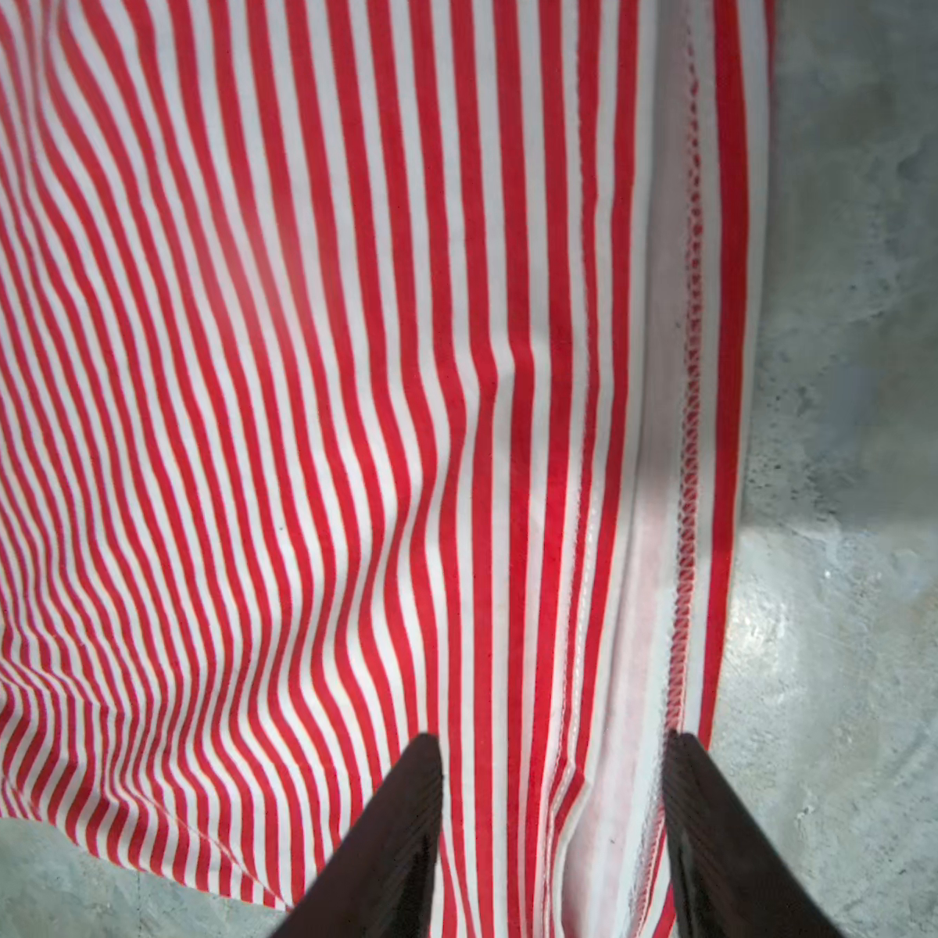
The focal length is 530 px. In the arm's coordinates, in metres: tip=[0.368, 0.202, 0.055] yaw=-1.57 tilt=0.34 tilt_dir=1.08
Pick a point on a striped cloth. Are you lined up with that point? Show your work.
Striped cloth: at (266, 334)
Going straight down, the gripper lands at: (597, 608)
Offset right in the image ≈ -0.091 m
Offset up in the image ≈ 0.064 m
Image right, in the arm's axes = (cos(yaw), sin(yaw)) = (cos(-1.57), sin(-1.57)) = (0.001, -1.000)
Image up, in the arm's axes = (-sin(yaw), cos(yaw)) = (1.000, 0.001)
Move = offset right × image right + offset up × image up = -0.091 × (0.001, -1.000) + 0.064 × (1.000, 0.001) = (0.064, 0.091) m
Target = tip + move = (0.368, 0.202) + (0.064, 0.091) = (0.432, 0.293) m
Length of the move = √(0.064² + 0.091²) = 0.111 m
Lined up (within 0.02 m)? 0.111 ≥ 0.02, so no
